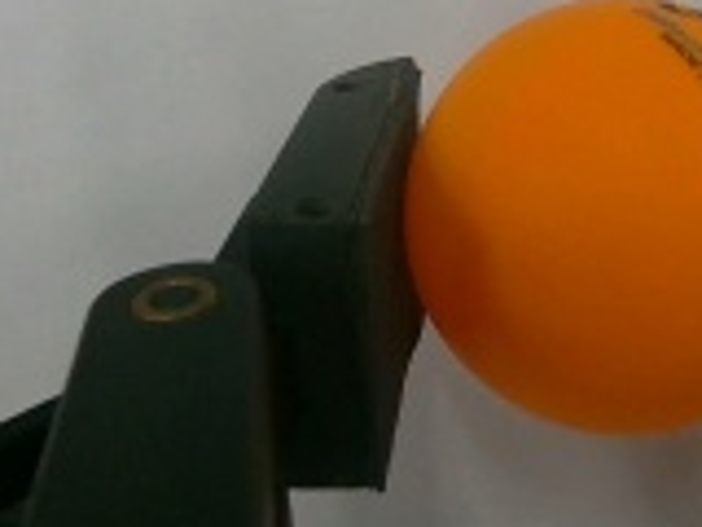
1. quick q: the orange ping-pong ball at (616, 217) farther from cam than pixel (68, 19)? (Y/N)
N
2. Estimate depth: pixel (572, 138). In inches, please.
3.2
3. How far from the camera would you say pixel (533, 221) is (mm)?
81
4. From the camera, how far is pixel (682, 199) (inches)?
3.0
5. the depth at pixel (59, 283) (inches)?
5.2
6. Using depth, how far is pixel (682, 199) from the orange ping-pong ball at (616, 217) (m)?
0.006
